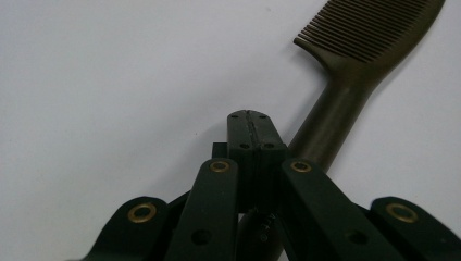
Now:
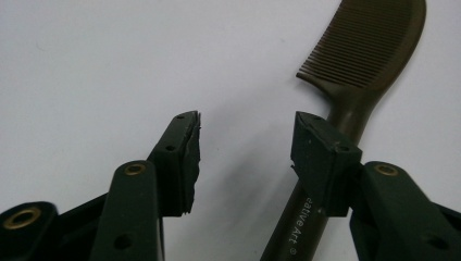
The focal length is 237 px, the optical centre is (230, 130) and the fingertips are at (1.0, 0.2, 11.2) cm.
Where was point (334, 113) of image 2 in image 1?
[330, 89]
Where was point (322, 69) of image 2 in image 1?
[324, 36]
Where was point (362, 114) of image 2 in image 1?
[362, 91]
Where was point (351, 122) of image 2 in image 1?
[348, 100]
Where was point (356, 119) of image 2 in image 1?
[354, 96]
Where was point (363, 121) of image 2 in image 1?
[363, 98]
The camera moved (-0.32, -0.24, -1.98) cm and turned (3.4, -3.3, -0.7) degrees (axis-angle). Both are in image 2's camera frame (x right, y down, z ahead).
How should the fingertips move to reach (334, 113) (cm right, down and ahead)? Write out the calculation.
Match in image 1: (330, 89)
Lens distortion: small
Without the rotation = (330, 89) rotated by (-3.4, 3.3, 0.7) degrees = (346, 104)
Parallax in x = 346 − 334 = 12 px
Pixels from centre = 346 − 230 = 116 px
Depth = (focal length × move right − pixels from centre × move ahead) ÷ parallax = (237 × (-0.32) − 116 × (-1.98)) ÷ 12 = (-75.84 − (-229.68)) ÷ 12 = 153.84 ÷ 12 = 12.8 cm
Right of the camera = (x − centre x) × depth ÷ focal length = (334 − 230) × 12.8 ÷ 237 = 5.6 cm
Down from the camera = (y − centre y) × depth ÷ focal length = (113 − 130) × 12.8 ÷ 237 = -0.9 cm
Offset = (right, down, depth) − fingertips = (5.6, -0.9, 12.8) − (1.0, 0.2, 11.2) = (4.6, -1.1, 1.6) cm
If I closed now, would that point be between the fingertips? no
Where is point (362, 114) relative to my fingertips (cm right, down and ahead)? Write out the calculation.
Match in image 1: (362, 91)
Lens distortion: small
Without the rotation = (362, 91) rotated by (-3.4, 3.3, 0.7) degrees = (380, 106)
Parallax in x = 380 − 362 = 18 px
Pixels from centre = 380 − 230 = 150 px
Depth = (focal length × move right − pixels from centre × move ahead) ÷ parallax = (237 × (-0.32) − 150 × (-1.98)) ÷ 18 = (-75.84 − (-297)) ÷ 18 = 221.16 ÷ 18 = 12.3 cm
Right of the camera = (x − centre x) × depth ÷ focal length = (362 − 230) × 12.3 ÷ 237 = 6.9 cm
Down from the camera = (y − centre y) × depth ÷ focal length = (114 − 130) × 12.3 ÷ 237 = -0.8 cm
Offset = (right, down, depth) − fingertips = (6.9, -0.8, 12.3) − (1.0, 0.2, 11.2) = (5.9, -1.0, 1.1) cm
If I closed now, would that point be between the fingertips? no
